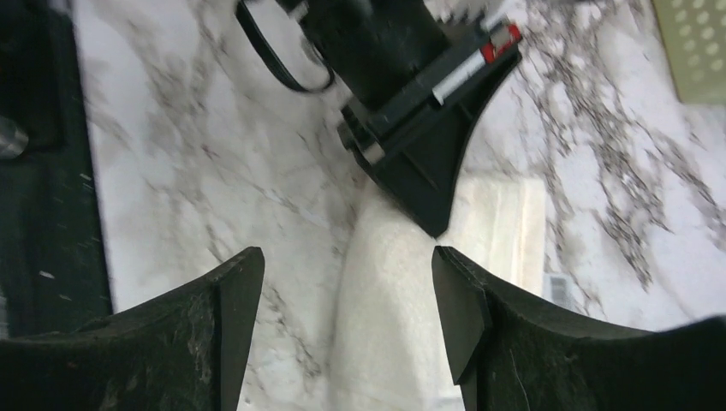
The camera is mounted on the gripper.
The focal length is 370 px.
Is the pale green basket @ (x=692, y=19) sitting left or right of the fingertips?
That's right.
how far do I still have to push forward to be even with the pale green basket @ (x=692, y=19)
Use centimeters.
Roughly 24.4 cm.
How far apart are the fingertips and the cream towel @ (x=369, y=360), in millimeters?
My estimate: 112 mm.
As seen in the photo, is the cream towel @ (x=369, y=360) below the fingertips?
Yes.
